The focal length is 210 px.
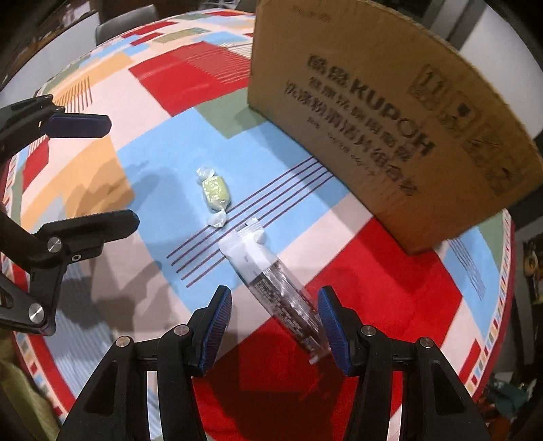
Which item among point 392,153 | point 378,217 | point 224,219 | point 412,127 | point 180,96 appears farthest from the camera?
point 180,96

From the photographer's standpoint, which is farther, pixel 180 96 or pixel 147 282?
pixel 180 96

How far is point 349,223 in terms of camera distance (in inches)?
6.70

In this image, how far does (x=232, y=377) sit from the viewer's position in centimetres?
11.6

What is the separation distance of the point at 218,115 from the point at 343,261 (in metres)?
0.191

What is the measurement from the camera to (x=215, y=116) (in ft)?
0.631

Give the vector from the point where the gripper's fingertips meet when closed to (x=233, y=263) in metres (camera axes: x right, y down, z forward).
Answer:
(-0.029, -0.016, 0.010)

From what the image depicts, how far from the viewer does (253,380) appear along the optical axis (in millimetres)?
118

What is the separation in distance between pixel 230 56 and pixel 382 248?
0.368 meters

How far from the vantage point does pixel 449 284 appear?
16.7cm

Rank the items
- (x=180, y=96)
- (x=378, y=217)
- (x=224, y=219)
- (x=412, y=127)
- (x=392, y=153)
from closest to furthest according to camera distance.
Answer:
(x=412, y=127) < (x=392, y=153) < (x=224, y=219) < (x=378, y=217) < (x=180, y=96)

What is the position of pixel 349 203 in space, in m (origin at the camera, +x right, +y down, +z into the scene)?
(0.067, -0.027, 0.177)

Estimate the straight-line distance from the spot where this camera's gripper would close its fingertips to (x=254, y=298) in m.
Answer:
0.019

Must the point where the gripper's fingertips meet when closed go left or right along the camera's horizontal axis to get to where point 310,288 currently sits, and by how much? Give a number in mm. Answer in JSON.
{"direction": "right", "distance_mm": 25}

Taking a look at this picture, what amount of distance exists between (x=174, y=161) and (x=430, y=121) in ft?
0.649

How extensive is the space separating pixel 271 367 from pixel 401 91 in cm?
19.3

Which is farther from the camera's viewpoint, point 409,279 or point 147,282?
point 409,279

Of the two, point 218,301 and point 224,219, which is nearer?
point 218,301

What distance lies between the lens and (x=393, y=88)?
85mm

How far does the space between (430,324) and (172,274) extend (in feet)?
0.769

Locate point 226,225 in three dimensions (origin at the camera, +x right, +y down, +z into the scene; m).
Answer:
(-0.035, -0.006, 0.153)

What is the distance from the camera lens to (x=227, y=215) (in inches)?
6.14

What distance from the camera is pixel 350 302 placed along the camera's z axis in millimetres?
147

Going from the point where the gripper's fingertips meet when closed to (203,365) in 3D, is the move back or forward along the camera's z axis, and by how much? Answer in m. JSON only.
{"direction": "back", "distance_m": 0.066}

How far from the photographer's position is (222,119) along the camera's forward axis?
0.191 meters

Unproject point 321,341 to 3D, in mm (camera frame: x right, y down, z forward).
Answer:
(31, 70, 121)

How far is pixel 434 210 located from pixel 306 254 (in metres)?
0.103
